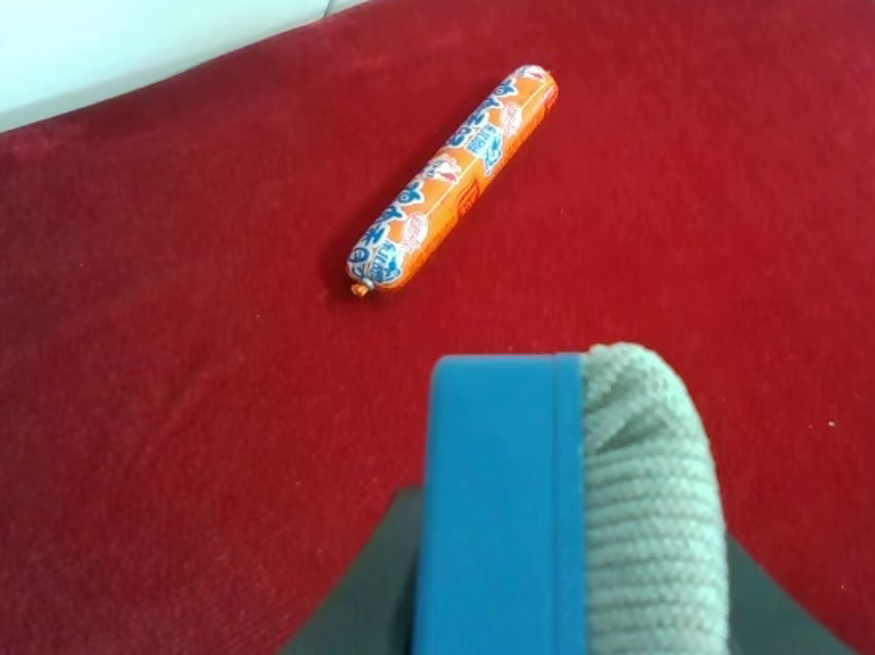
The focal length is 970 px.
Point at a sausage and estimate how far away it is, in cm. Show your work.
Location: (404, 236)
Endpoints: (428, 163), (473, 201)
Apparent size = sqrt((473 - 428)**2 + (201 - 163)**2) = 59 px
Physical size ~ 2.8 cm
Depth = focal length * physical size / apparent size = 970 * 2.8 / 59 = 46.0 cm
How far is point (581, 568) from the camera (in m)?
0.081
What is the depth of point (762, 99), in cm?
61.8
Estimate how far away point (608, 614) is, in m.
0.080
